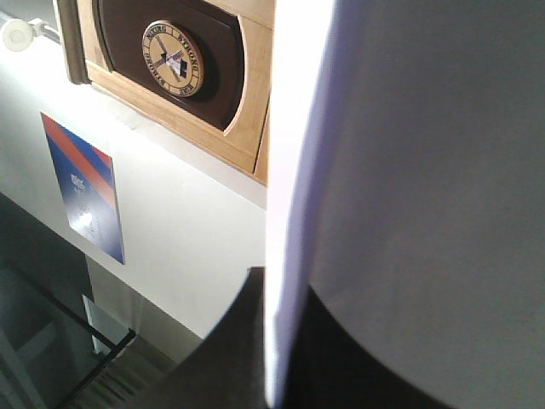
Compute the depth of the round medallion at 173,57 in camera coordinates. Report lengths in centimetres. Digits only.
87.5
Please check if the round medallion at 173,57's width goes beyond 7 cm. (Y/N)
Y.
